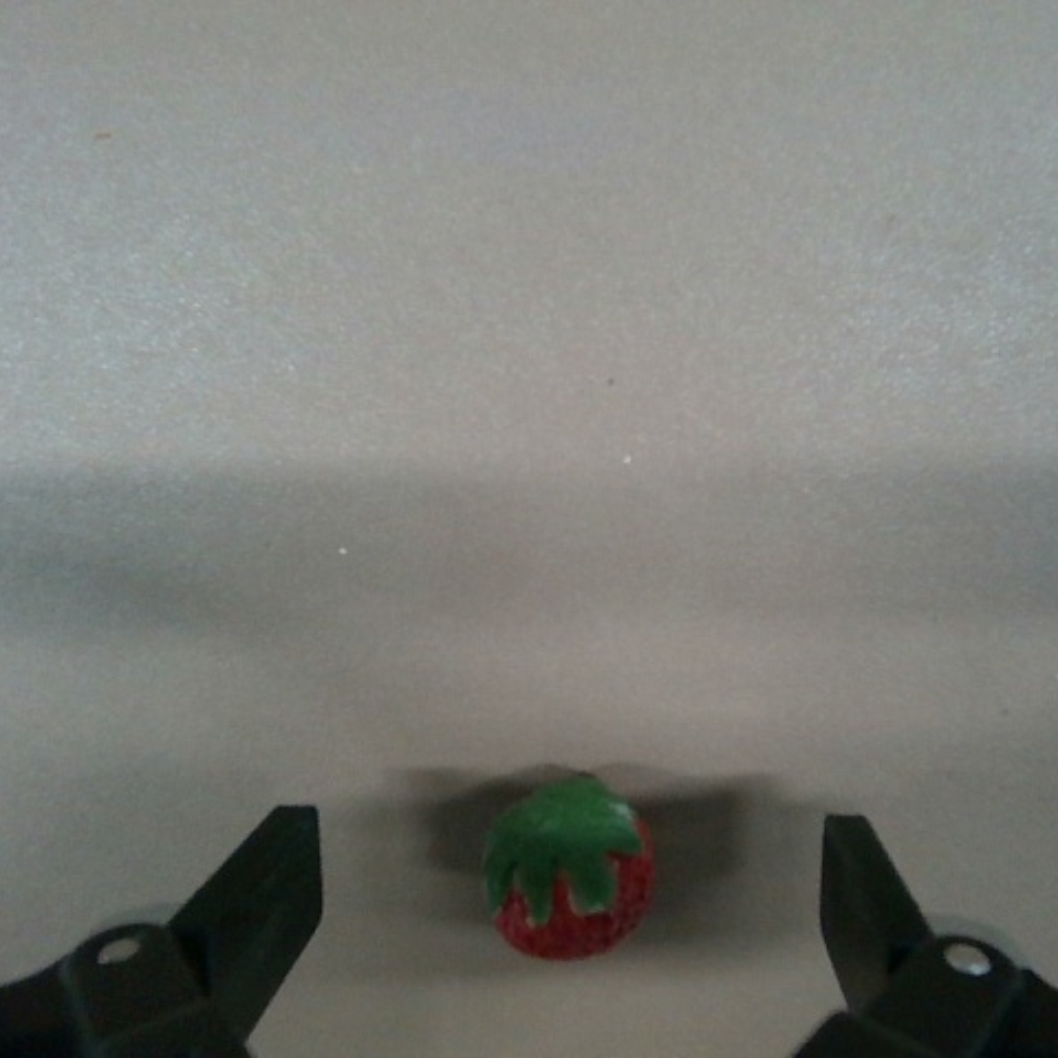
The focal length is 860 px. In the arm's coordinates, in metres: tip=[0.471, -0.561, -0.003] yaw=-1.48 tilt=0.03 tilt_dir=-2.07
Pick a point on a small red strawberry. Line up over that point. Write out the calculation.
Small red strawberry: pixel (569, 889)
Going straight down, the gripper lands at: (572, 861)
Gap right in the image ≈ 0.001 m
Gap up in the image ≈ 0.006 m (measured parallel to the ground, though from here the point appears below the landing spot)
Image right, in the arm's axes = (cos(yaw), sin(yaw)) = (cos(-1.48), sin(-1.48)) = (0.091, -0.996)
Image up, in the arm's axes = (-sin(yaw), cos(yaw)) = (0.996, 0.091)
Move = gap right × image right + gap up × image up = 0.001 × (0.091, -0.996) + 0.006 × (0.996, 0.091) = (0.006, 0.000) m
Target = tip + move = (0.471, -0.561) + (0.006, 0.000) = (0.477, -0.561) m
Length of the move = √(0.006² + 0.000²) = 0.006 m
Lined up already (within 0.02 m)? 0.006 < 0.02, so yes
